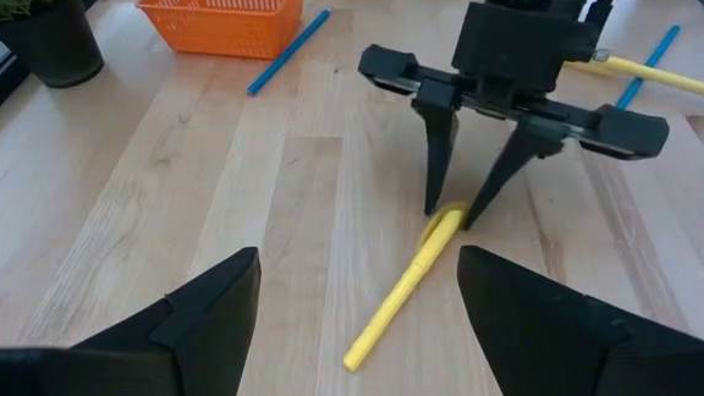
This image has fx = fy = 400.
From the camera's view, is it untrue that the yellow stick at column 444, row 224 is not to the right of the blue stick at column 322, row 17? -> Yes
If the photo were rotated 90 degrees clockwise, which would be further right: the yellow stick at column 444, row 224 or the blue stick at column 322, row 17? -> The blue stick
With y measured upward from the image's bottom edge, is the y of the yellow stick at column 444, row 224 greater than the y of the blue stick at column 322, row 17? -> No
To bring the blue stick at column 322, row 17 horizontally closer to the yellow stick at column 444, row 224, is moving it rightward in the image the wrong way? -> No
